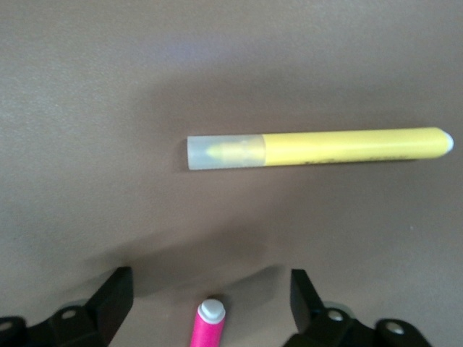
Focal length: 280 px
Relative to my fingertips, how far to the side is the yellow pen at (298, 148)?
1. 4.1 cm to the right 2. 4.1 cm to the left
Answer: 1
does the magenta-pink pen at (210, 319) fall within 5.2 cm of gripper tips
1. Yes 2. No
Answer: 1
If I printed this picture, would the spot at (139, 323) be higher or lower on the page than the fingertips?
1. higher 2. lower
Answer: 2
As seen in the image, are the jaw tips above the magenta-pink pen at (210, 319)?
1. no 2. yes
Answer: 2
